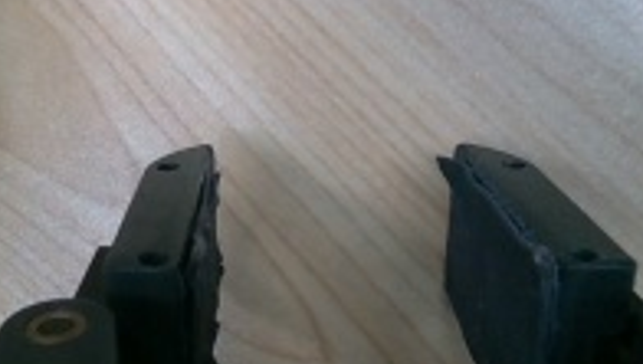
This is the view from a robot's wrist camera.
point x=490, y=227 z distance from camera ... 80 millimeters
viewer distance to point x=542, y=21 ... 109 millimeters
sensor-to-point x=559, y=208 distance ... 78 millimeters
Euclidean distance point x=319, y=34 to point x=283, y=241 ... 33 millimeters
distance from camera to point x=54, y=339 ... 65 millimeters
